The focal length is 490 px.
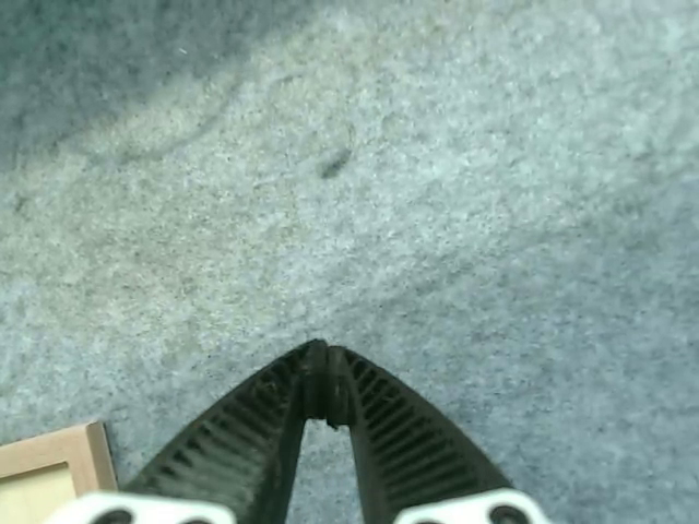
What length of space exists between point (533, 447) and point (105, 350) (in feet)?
0.496

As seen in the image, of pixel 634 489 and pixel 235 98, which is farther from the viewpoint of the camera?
pixel 235 98

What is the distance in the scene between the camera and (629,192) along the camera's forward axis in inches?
6.21

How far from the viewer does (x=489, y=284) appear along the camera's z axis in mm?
162

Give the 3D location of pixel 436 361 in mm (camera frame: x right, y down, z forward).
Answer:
(24, 33, 162)

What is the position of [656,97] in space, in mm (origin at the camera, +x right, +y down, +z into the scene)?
(94, -53, 158)

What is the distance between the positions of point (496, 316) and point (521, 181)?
4.5 cm

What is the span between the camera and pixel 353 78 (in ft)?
0.568

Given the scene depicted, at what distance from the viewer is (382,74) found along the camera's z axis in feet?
0.564

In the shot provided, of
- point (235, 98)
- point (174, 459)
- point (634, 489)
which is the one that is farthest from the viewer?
point (235, 98)

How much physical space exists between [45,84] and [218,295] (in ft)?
0.360

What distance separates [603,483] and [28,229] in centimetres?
21.9

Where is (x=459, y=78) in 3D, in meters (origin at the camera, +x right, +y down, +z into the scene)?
(0.033, -0.063, 0.168)

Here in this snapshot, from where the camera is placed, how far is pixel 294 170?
17.4 centimetres

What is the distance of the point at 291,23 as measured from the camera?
0.178 m

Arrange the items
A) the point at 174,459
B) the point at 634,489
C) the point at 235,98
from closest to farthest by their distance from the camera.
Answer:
the point at 174,459, the point at 634,489, the point at 235,98

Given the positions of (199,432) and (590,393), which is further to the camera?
(590,393)

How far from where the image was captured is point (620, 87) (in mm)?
160

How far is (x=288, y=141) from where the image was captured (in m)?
0.175

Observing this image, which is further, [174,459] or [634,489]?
[634,489]

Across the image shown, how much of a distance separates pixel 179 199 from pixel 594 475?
0.167 metres

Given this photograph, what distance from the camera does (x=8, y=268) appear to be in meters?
0.188

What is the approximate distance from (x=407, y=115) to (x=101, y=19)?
126 millimetres
